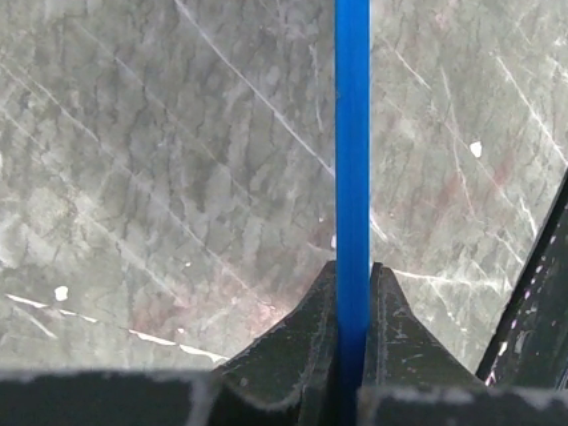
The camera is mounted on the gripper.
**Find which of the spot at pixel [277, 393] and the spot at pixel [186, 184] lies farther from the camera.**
the spot at pixel [186, 184]

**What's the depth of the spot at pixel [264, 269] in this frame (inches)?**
12.9 inches

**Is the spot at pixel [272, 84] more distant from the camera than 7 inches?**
yes

